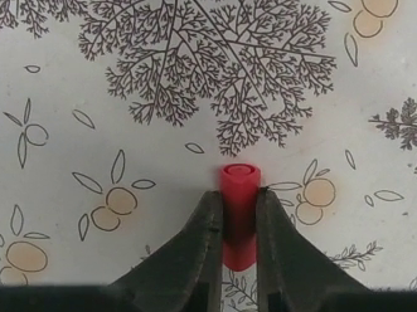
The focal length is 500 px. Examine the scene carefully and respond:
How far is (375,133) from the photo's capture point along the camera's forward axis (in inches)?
5.69

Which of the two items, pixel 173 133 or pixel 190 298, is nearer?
pixel 190 298

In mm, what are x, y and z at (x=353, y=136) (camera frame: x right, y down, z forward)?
(43, -6, 145)

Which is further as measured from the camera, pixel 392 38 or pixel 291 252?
pixel 392 38

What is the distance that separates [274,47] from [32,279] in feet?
0.351

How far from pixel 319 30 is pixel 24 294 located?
11.6 centimetres

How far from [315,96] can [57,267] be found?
0.320 ft

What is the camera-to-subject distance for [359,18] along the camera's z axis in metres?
0.133

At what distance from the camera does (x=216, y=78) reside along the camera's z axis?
140 millimetres

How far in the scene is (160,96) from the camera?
142 mm

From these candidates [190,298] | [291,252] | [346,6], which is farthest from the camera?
[346,6]

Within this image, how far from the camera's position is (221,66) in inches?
5.47

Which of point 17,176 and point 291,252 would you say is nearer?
point 291,252

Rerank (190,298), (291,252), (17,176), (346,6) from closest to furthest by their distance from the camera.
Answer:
1. (190,298)
2. (291,252)
3. (346,6)
4. (17,176)

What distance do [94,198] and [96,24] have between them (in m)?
0.052

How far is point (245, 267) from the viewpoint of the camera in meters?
0.158

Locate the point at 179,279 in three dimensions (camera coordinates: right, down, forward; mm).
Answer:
(-5, 21, 84)

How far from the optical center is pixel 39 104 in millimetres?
144

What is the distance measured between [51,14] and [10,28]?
12 millimetres

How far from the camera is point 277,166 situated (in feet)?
0.489

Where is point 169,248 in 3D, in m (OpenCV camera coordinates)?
(-0.008, 0.018, 0.100)

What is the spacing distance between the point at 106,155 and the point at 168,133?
0.064 ft

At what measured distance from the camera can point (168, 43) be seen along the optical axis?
0.137m
